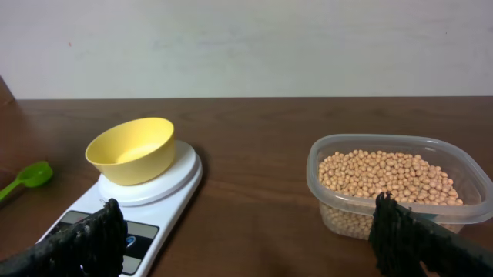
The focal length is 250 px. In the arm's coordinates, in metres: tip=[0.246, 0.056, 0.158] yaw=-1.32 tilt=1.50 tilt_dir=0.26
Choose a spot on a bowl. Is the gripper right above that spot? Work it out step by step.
Bowl: at (132, 150)
Where the gripper would land: below the image
Error right in the image ≈ -0.188 m
Error up in the image ≈ 0.260 m
Image right, in the arm's axes = (cos(yaw), sin(yaw)) = (cos(-1.32), sin(-1.32)) = (0.248, -0.969)
Image up, in the arm's axes = (-sin(yaw), cos(yaw)) = (0.969, 0.248)
Move = error right × image right + error up × image up = -0.188 × (0.248, -0.969) + 0.260 × (0.969, 0.248) = (0.205, 0.247) m
Goal = tip + move = (0.246, 0.056) + (0.205, 0.247) = (0.451, 0.303) m
Length of the move = √(0.205² + 0.247²) = 0.321 m
Lined up (within 0.02 m)? 0.321 ≥ 0.02, so no
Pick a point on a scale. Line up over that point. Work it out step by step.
Scale: at (166, 185)
Where the gripper would land: below the image
Error right in the image ≈ -0.116 m
Error up in the image ≈ 0.184 m
Image right, in the arm's axes = (cos(yaw), sin(yaw)) = (cos(-1.32), sin(-1.32)) = (0.248, -0.969)
Image up, in the arm's axes = (-sin(yaw), cos(yaw)) = (0.969, 0.248)
Move = error right × image right + error up × image up = -0.116 × (0.248, -0.969) + 0.184 × (0.969, 0.248) = (0.150, 0.158) m
Goal = tip + move = (0.246, 0.056) + (0.150, 0.158) = (0.396, 0.214) m
Length of the move = √(0.150² + 0.158²) = 0.218 m
Already lined up (within 0.02 m)? 0.218 ≥ 0.02, so no
